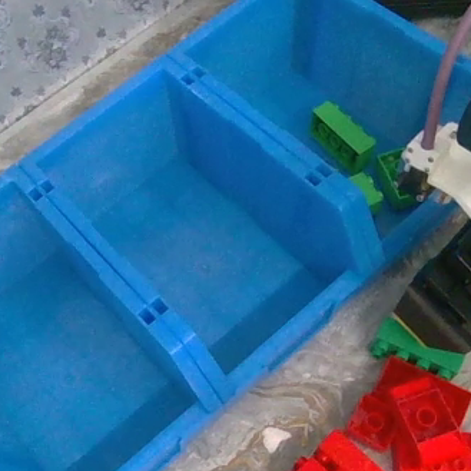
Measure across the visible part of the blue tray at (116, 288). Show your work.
Actual span ≈ 24.5 cm
Opposite edges: (93, 108), (283, 358)
Apparent span = √((283 − 93)² + (358 − 108)²) = 314 px
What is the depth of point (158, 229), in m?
0.522
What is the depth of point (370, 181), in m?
0.477
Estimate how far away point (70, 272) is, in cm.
51.7
